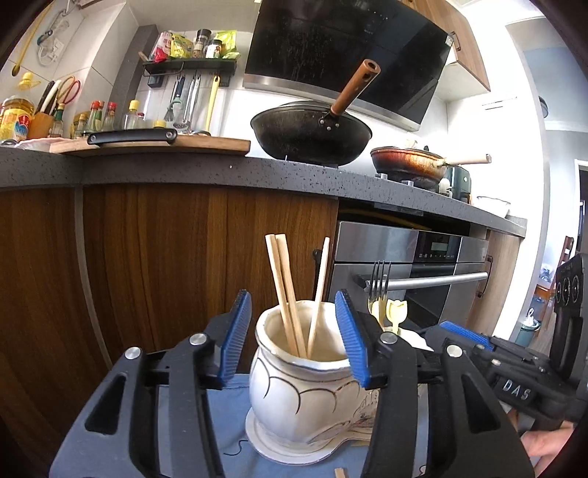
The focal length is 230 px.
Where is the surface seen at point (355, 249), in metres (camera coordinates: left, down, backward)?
(-0.119, 0.015, -0.406)

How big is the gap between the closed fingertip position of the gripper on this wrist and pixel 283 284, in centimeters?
4.2

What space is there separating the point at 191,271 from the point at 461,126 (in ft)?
5.00

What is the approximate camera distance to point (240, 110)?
2.629 feet

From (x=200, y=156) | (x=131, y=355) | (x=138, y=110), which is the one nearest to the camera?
(x=131, y=355)

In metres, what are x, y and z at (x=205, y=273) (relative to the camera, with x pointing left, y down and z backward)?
(0.139, 0.052, -0.348)

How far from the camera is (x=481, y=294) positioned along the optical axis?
1.918 ft

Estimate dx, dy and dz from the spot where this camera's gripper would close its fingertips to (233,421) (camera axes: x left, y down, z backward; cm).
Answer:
(6.0, 15.6, -4.7)

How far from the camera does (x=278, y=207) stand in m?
0.36

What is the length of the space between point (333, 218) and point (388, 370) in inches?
13.14

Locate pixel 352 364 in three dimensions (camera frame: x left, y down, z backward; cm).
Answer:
(-2.5, 5.0, -8.0)

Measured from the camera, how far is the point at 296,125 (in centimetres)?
49.2

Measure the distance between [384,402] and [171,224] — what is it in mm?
352

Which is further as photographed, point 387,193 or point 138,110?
point 138,110

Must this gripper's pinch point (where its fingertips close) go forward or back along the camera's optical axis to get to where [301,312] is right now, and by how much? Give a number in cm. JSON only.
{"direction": "forward", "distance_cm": 4.7}

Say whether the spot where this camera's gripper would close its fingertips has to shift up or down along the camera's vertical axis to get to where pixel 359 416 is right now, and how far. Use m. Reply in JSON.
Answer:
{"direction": "down", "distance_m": 0.107}

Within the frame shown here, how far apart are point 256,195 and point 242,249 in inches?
3.49

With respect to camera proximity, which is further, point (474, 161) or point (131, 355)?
point (474, 161)

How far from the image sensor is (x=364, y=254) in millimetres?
414

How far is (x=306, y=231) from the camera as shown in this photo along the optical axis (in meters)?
0.38

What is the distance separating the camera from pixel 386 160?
2.356 ft

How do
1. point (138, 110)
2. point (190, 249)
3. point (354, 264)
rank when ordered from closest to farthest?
point (190, 249), point (354, 264), point (138, 110)

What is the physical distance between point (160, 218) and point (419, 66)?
118.0cm

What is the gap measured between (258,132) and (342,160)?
25.1 centimetres

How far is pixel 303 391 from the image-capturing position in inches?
4.55

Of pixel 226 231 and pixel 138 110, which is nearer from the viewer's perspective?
pixel 226 231

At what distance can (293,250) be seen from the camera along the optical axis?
0.38 meters
